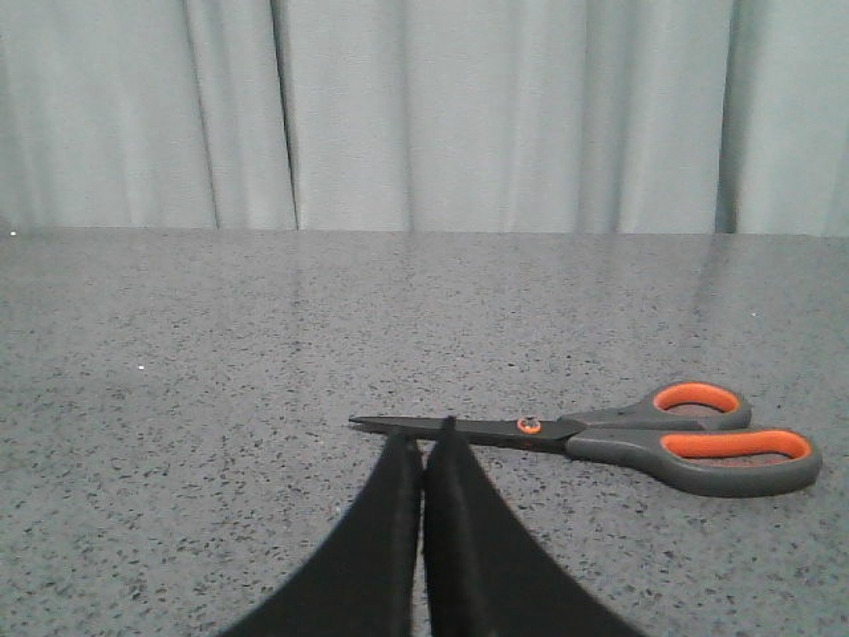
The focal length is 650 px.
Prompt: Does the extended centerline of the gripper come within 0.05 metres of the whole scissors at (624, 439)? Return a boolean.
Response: false

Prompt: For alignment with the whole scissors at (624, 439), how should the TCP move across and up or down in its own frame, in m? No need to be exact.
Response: right: 0.09 metres, down: 0.09 metres

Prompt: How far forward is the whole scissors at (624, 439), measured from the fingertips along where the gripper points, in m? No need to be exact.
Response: 0.14 metres

